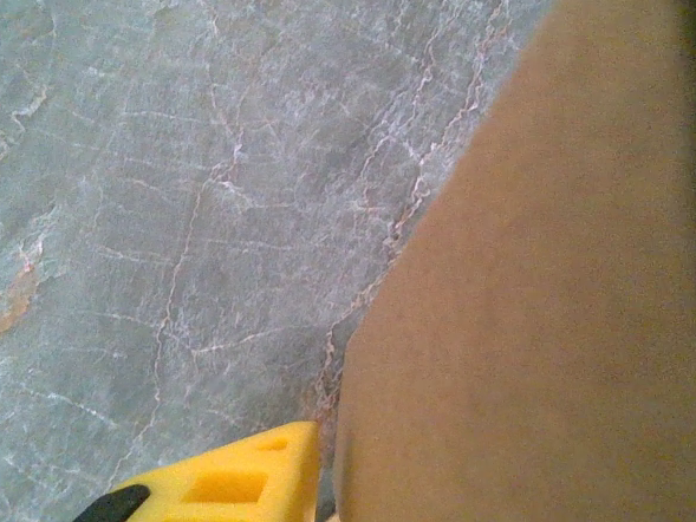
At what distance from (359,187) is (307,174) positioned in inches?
0.71

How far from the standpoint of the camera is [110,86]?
15.8cm

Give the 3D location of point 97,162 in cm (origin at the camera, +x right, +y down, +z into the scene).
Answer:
(-8.2, -3.2, 15.2)

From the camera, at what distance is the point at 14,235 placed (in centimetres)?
14.5

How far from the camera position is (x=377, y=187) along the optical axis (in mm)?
158

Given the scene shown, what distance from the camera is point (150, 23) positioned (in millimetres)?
164

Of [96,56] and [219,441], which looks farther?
[96,56]

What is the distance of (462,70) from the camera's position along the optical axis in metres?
0.17

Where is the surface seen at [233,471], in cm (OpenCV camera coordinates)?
(-1.8, 3.2, 7.1)

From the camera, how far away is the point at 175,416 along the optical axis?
5.44 inches

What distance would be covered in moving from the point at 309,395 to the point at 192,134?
94 mm

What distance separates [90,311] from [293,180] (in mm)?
75

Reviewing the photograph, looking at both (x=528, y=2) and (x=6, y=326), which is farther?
(x=528, y=2)

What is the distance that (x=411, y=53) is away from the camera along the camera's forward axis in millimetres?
170

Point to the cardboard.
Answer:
[538,328]

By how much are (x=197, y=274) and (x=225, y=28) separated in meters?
0.09

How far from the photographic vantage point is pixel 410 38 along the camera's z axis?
171mm
